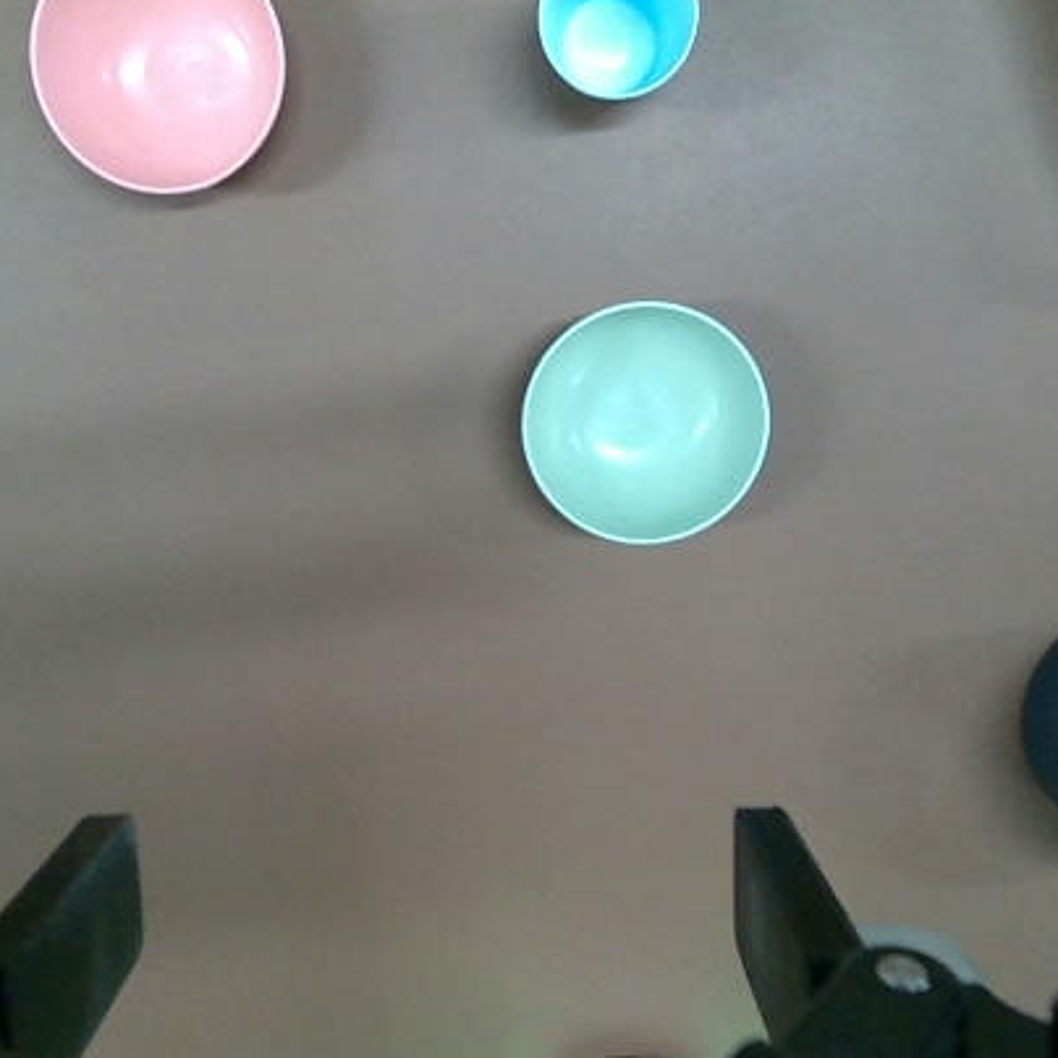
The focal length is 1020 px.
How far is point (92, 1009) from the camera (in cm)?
13.3
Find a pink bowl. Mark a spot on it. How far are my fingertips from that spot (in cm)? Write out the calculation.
Where the fingertips would meet: at (439, 823), depth ≈ 16.4 cm
Pink bowl: at (153, 37), depth ≈ 56.0 cm
Ahead = object depth − fingertip depth = 56.0 − 16.4 = 39.6 cm
Right of the fingertips ≈ -18.6 cm
Down from the fingertips ≈ -29.1 cm
Straight-line distance = √(ahead² + right² + down²) = √(39.6² + (-18.6)² + (-29.1)²) = 52.5 cm
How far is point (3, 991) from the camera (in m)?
0.113
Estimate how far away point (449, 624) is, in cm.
63.8
